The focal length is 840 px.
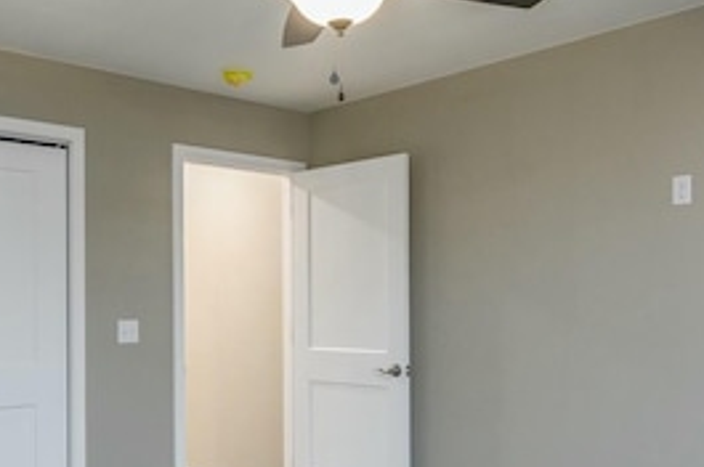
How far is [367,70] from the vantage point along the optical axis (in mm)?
4345

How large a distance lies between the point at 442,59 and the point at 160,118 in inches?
57.3

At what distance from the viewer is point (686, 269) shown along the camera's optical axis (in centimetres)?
363

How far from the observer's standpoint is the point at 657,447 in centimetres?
365

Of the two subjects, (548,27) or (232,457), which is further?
(232,457)

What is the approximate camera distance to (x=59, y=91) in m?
3.97

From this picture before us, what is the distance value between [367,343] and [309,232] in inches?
30.4

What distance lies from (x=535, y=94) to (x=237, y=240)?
7.65 ft

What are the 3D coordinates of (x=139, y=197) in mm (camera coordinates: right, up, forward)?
(-1103, 180, 4259)

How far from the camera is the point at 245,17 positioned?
11.3 ft

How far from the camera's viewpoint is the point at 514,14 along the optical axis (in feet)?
11.8

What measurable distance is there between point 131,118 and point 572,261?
226 centimetres

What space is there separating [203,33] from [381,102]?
1.43 metres

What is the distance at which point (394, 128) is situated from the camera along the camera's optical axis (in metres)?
4.73

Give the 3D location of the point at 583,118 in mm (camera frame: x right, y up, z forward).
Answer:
(1011, 504, 3972)

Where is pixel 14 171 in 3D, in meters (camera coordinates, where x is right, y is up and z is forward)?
(-1.59, 0.29, 3.83)

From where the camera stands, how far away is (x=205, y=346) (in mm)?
5826

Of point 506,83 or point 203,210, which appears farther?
point 203,210

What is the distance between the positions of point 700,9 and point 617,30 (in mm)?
342

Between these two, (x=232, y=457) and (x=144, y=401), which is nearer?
(x=144, y=401)

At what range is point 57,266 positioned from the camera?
395 centimetres
